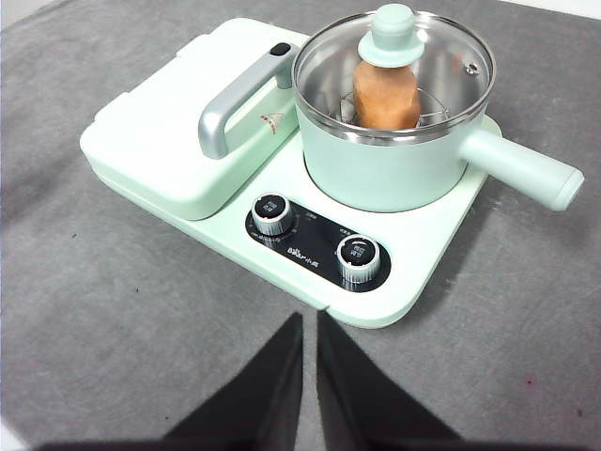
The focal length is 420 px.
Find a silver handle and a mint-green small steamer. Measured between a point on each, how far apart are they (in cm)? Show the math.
Silver handle: at (236, 102), depth: about 36.2 cm
Mint-green small steamer: at (380, 164), depth: about 31.7 cm
Gap in the image plane: about 13.0 cm
Depth gap = 36.2 - 31.7 = 4.5 cm
Straight-line distance = sqrt(gap in the image plane^2 + depth gap^2) = sqrt(13.0^2 + 4.5^2) = 13.8 cm
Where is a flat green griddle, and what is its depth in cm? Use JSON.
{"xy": [179, 132], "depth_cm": 40.1}
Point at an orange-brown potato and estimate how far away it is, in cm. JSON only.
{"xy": [385, 97], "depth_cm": 33.1}
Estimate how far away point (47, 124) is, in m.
0.57
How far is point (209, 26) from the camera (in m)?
0.68
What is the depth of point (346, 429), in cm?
7.6
